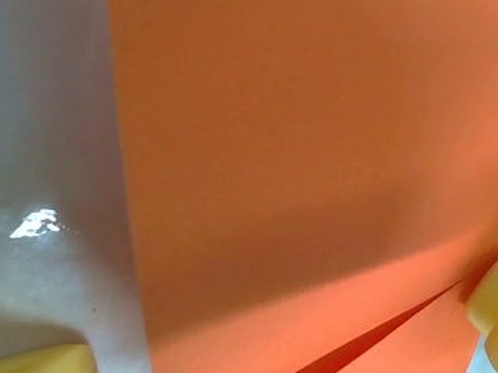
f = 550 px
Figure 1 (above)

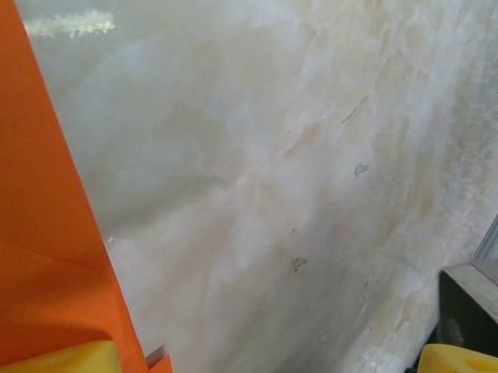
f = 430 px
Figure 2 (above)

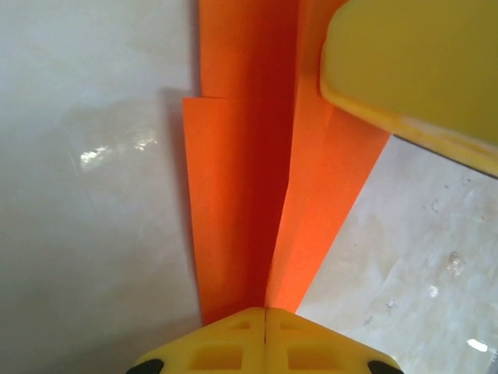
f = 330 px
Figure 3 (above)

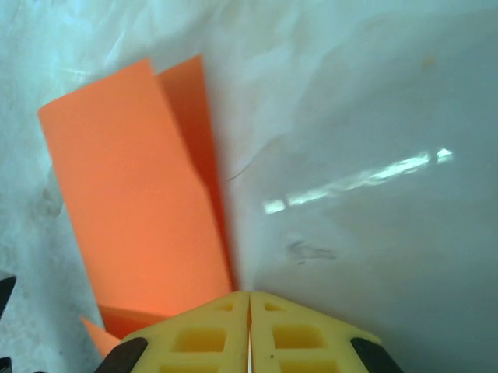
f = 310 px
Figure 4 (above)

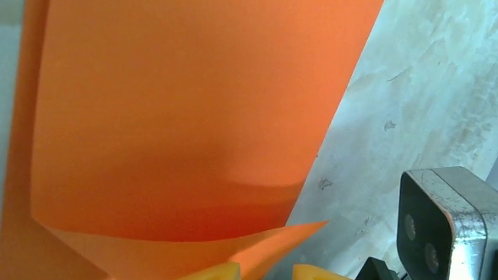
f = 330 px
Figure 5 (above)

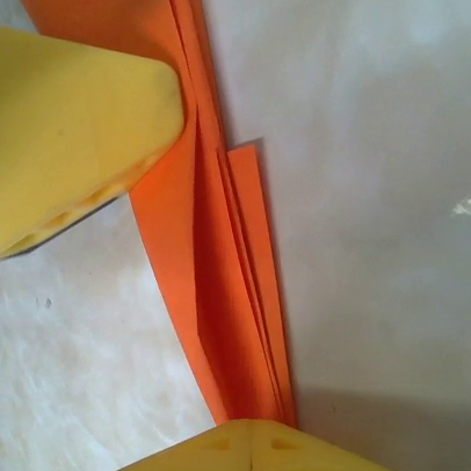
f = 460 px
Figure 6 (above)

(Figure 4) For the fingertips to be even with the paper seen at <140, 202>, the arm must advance 41 millimetres.
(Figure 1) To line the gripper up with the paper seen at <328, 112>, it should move 1 millimetre to the right and 37 millimetres up.
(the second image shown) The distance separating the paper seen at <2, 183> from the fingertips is 63 millimetres.
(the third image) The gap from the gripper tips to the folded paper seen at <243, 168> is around 45 millimetres.
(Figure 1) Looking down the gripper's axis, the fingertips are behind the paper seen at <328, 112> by 27 millimetres.
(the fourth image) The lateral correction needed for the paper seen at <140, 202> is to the left.
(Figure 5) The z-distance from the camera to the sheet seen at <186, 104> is 81 millimetres.
